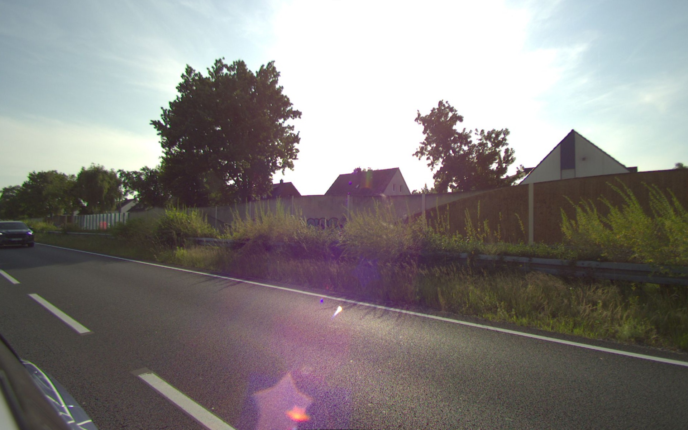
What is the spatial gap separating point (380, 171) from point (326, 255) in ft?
150

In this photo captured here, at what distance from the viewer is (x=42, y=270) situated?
11.3 metres

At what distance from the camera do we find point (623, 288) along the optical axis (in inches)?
231

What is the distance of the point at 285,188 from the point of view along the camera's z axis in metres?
68.4

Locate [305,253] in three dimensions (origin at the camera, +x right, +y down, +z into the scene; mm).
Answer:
(-999, 1166, 10847)

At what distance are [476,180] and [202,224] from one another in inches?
657

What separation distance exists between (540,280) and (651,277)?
1.64m

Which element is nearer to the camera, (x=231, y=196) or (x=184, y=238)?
(x=184, y=238)

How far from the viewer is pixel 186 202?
48320 mm

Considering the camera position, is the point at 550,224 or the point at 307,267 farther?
the point at 550,224

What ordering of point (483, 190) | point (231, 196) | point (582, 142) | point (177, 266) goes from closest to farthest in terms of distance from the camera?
point (177, 266), point (483, 190), point (582, 142), point (231, 196)

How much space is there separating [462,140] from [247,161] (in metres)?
26.2

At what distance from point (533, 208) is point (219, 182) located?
1300 inches

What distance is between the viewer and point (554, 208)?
57.5 feet

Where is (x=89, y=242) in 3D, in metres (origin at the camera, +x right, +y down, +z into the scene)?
(-15.45, 1.72, 22.20)

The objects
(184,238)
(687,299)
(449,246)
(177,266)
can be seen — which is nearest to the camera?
(687,299)

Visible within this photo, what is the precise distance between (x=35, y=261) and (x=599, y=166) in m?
40.9

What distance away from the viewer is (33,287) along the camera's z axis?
8.26 m

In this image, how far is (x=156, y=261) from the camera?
521 inches

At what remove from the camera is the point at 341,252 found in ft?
33.4

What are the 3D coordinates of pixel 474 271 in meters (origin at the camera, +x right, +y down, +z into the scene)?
(2.88, 1.18, 7.57)

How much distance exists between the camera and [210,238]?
15.8 m

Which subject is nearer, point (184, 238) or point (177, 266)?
point (177, 266)
